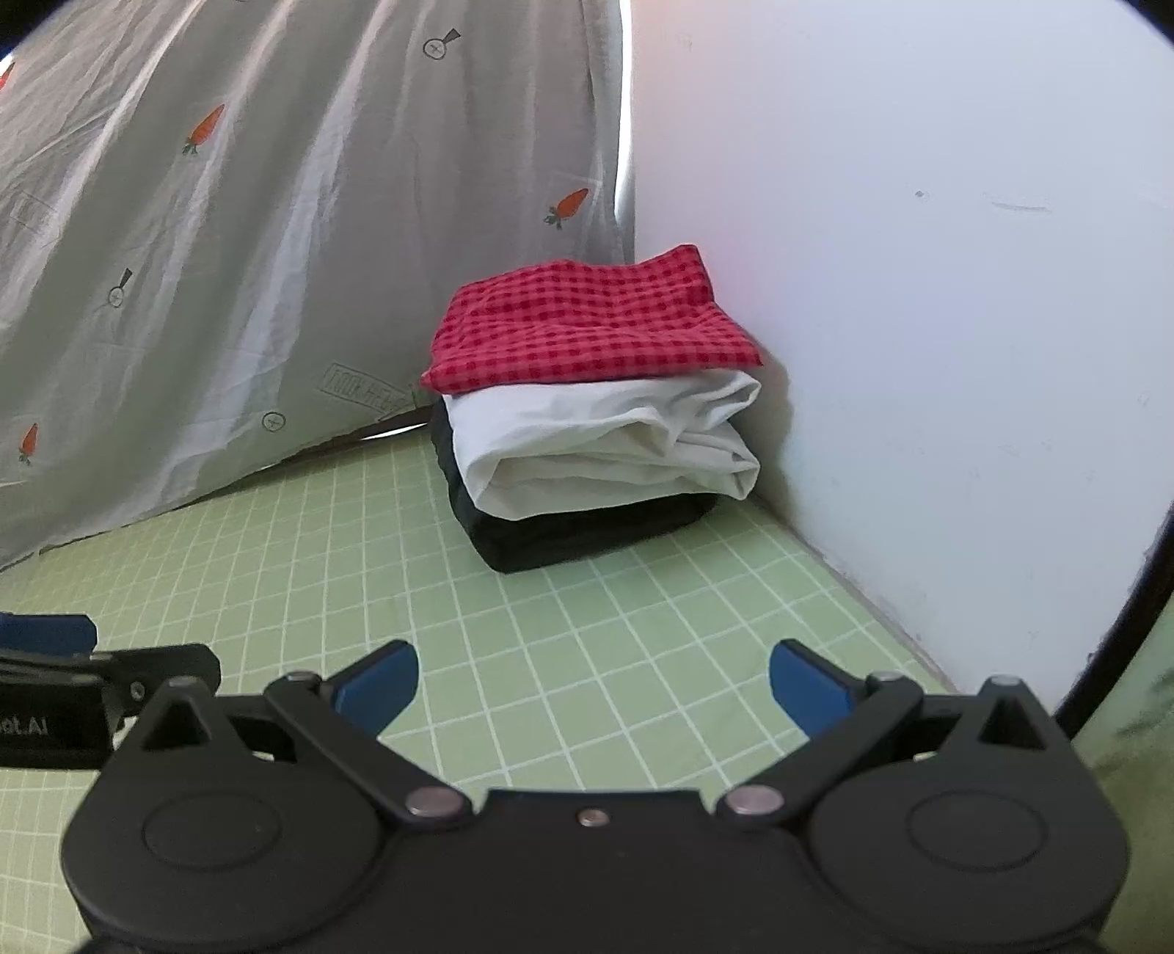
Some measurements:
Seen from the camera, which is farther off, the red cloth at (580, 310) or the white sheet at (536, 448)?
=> the red cloth
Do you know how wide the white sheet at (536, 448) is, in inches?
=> 3.8 inches
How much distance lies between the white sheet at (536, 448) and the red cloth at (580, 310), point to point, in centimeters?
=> 19.6 centimeters
